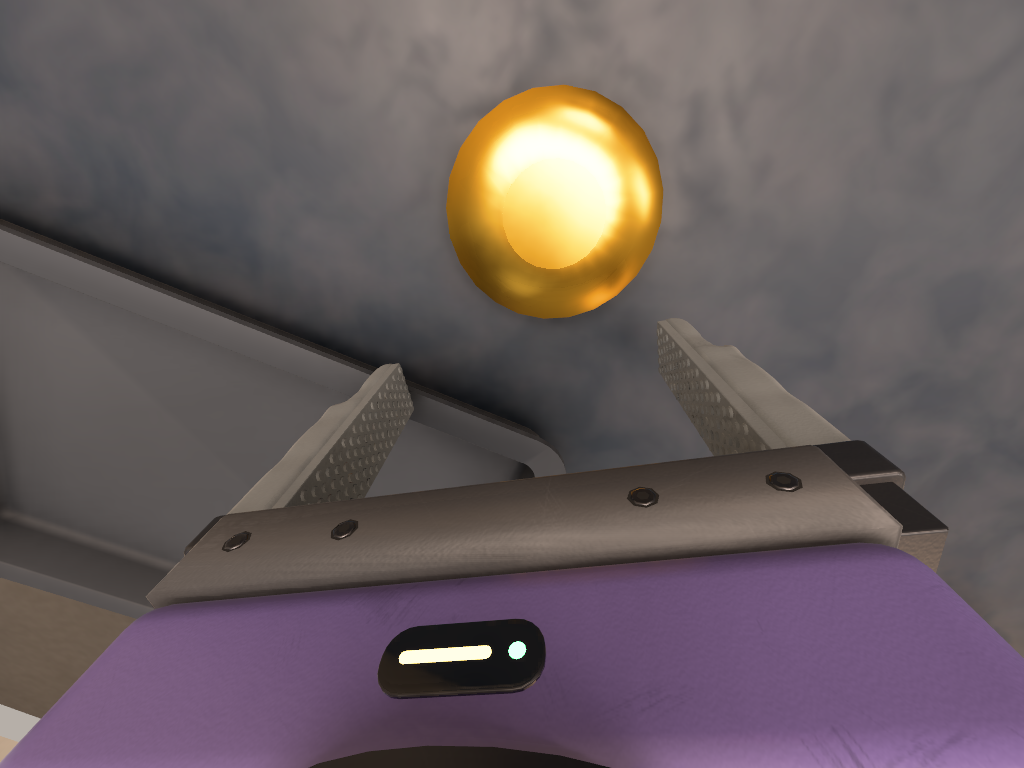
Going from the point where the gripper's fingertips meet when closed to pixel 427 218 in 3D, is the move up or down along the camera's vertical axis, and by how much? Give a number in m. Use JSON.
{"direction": "up", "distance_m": 0.071}

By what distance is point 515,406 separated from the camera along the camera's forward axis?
23.9 centimetres

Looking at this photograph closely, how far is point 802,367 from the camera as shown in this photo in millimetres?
219

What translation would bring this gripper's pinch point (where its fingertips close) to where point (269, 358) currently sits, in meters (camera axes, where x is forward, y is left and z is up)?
(0.011, 0.120, 0.005)

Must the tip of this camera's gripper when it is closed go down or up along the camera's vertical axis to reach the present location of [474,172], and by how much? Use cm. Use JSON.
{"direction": "up", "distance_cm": 7.6}

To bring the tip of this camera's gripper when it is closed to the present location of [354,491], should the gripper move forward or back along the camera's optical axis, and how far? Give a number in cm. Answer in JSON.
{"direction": "back", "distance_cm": 5.1}

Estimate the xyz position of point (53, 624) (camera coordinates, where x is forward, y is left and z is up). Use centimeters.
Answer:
(179.3, 194.4, -102.0)

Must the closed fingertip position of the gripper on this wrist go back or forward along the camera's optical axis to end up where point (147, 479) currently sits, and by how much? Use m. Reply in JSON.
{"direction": "forward", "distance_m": 0.088}

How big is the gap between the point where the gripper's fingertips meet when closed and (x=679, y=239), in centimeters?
9.4

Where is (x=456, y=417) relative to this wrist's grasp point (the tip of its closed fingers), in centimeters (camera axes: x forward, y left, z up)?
(1.9, 3.4, -2.3)

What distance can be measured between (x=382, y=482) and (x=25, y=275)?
0.212 metres

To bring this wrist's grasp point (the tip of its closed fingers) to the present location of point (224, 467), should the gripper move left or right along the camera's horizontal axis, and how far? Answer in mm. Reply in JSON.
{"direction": "left", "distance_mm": 187}

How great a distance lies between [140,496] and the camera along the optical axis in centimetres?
28.0

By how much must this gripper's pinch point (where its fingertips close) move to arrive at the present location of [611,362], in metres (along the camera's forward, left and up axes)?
(0.039, -0.046, 0.004)

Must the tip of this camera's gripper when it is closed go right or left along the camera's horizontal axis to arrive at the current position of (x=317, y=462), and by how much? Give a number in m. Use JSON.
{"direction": "left", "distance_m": 0.062}

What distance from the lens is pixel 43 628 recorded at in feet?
5.936

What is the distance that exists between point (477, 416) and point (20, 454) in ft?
1.008

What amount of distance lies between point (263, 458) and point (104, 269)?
12.5cm

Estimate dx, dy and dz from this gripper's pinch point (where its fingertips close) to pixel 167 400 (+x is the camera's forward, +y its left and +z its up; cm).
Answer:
(6.1, 20.8, -1.7)

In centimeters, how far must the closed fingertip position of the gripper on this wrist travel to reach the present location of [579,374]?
5.2
